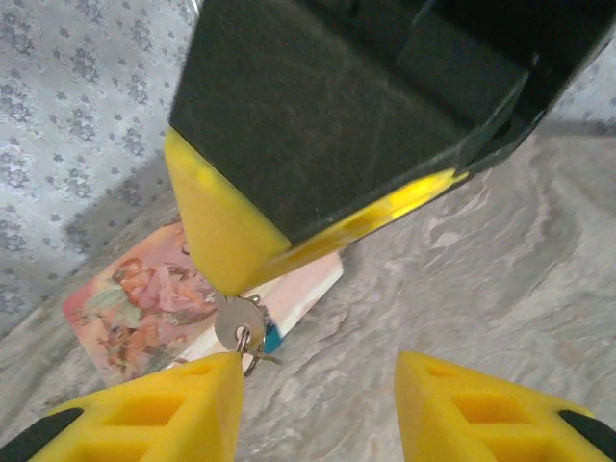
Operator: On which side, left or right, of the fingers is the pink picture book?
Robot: Left.
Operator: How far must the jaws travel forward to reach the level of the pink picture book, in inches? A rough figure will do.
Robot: 8 in.
